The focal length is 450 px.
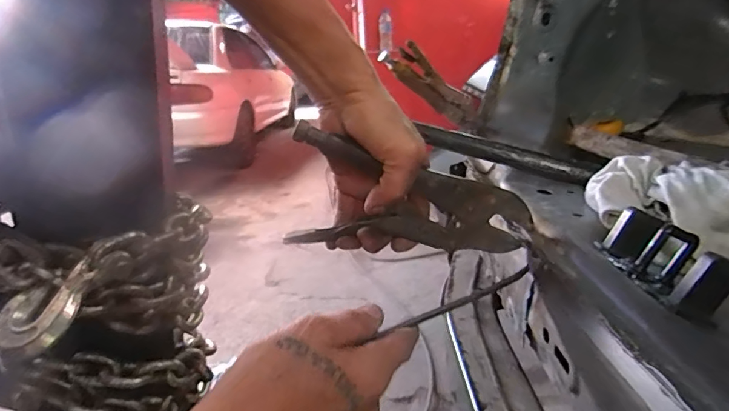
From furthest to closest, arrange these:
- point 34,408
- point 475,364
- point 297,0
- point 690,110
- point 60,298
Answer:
point 690,110 > point 34,408 > point 475,364 > point 60,298 > point 297,0

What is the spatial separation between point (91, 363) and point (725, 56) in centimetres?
116.0

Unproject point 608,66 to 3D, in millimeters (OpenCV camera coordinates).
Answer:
(546, -309, 1008)

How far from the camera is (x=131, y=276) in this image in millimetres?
386

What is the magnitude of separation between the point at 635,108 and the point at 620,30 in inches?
6.84

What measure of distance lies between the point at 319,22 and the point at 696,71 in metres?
0.946

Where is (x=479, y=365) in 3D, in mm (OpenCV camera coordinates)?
(102, 141, 399)

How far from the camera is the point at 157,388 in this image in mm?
444

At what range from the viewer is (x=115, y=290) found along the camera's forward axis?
1.247 feet

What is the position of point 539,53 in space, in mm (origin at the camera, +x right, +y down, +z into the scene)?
(322, -278, 829)

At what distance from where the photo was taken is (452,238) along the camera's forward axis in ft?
1.269

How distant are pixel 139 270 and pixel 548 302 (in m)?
0.336

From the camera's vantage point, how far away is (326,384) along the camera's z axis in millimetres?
243

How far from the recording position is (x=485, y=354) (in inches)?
16.22

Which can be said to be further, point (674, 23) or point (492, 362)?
point (674, 23)

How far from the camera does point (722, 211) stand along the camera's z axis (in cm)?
34.6

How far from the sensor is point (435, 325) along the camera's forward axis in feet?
5.211

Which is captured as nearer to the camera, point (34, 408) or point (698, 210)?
point (698, 210)

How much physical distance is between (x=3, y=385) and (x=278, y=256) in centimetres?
196.0

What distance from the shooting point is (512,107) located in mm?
798

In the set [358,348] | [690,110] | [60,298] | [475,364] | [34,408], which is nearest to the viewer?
[358,348]

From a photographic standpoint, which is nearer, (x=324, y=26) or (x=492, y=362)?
(x=324, y=26)

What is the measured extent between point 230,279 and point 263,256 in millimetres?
255
